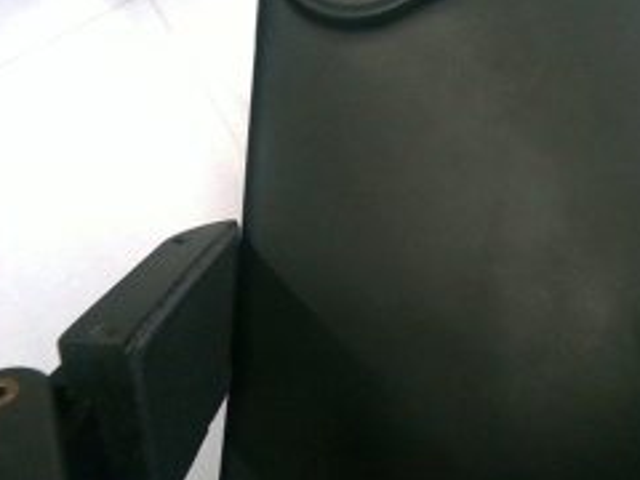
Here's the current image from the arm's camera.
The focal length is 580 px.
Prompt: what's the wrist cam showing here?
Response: A black gripper finger at the lower left sits against the edge of a large dark, flat surface, with a bright white tiled area behind it and part of a curved black object at the top.

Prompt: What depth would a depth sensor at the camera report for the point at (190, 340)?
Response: 72 mm

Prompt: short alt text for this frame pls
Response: Gripper beside a dark flat surface

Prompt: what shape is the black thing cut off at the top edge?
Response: The visible part is a curved, rounded rim, like the bottom of a ring.

